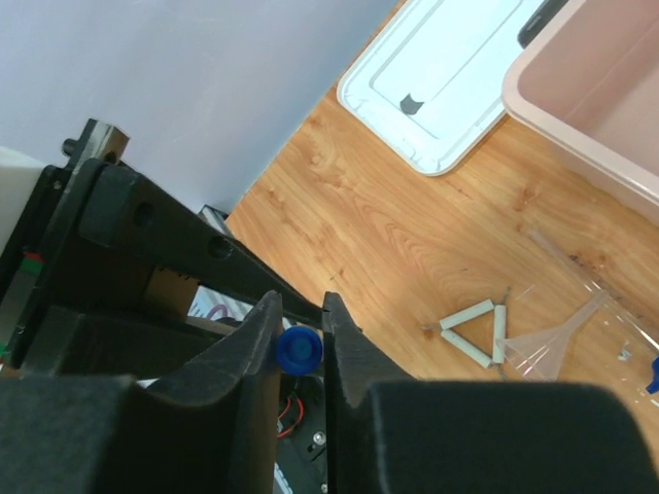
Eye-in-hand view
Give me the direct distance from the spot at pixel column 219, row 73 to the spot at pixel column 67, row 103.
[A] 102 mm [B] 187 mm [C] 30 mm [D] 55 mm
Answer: B
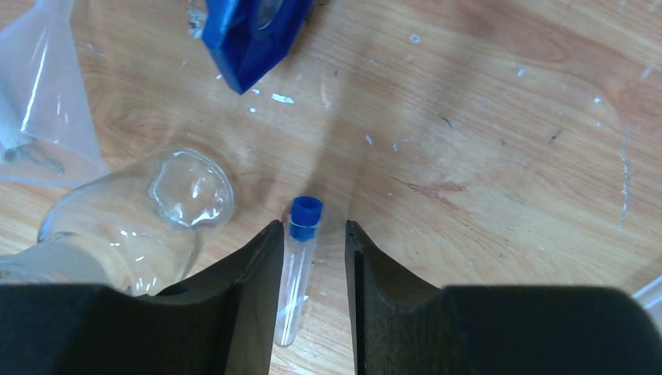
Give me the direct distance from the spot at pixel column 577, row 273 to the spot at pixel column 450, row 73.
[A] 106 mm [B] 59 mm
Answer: A
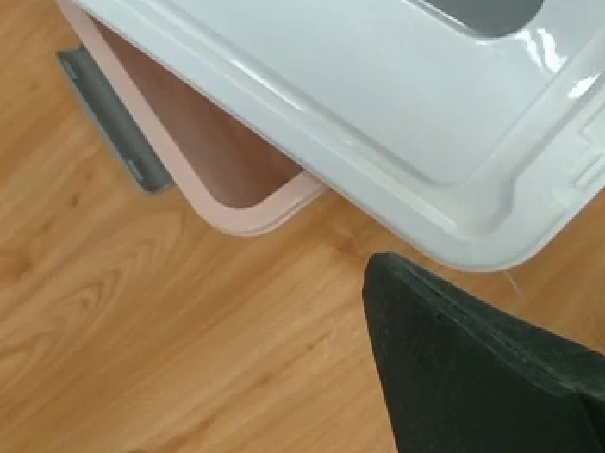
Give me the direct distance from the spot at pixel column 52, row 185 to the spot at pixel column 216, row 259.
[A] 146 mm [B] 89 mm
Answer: A
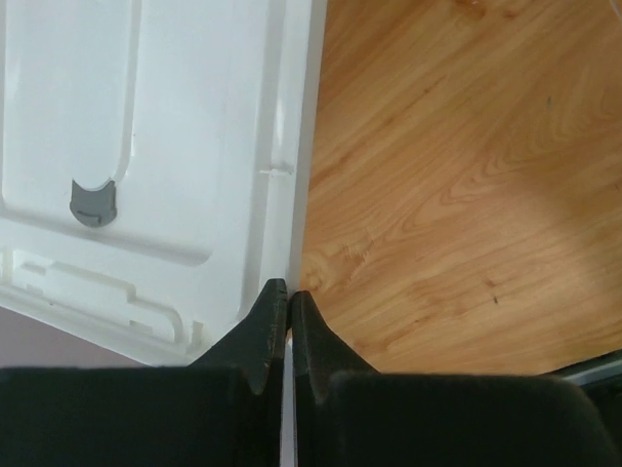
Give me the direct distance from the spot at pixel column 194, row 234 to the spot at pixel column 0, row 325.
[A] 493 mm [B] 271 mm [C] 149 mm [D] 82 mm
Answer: B
